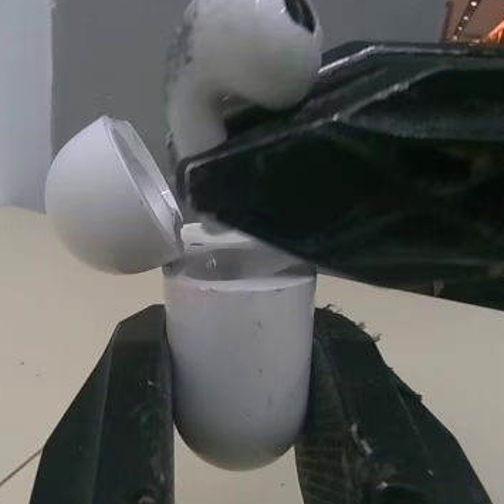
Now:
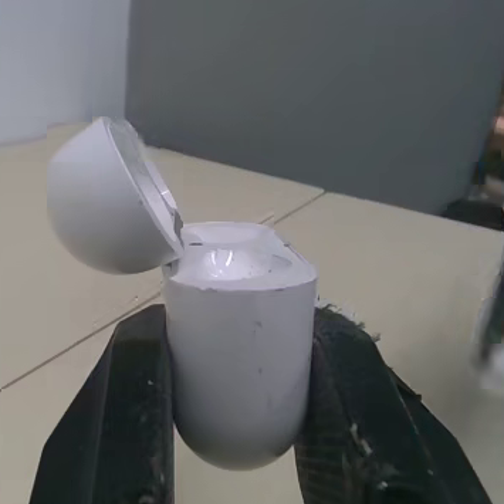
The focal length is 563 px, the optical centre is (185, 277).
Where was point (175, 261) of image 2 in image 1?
moved
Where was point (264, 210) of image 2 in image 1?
hidden
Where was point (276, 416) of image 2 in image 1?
on the gripper
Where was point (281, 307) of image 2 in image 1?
moved
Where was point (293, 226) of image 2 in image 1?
hidden
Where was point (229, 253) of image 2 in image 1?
moved
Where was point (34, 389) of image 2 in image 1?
out of view
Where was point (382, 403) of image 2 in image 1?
on the gripper
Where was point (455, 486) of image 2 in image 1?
on the gripper
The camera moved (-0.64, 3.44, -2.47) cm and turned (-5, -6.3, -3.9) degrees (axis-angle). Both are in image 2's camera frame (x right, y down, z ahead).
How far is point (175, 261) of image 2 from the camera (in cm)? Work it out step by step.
Same point in image 1: it moved, so can't triangulate
Depth by eye ≈ 7.8 cm
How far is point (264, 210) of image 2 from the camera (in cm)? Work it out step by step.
Same point in image 1: hidden, so can't triangulate
Depth by eye ≈ 57.7 cm
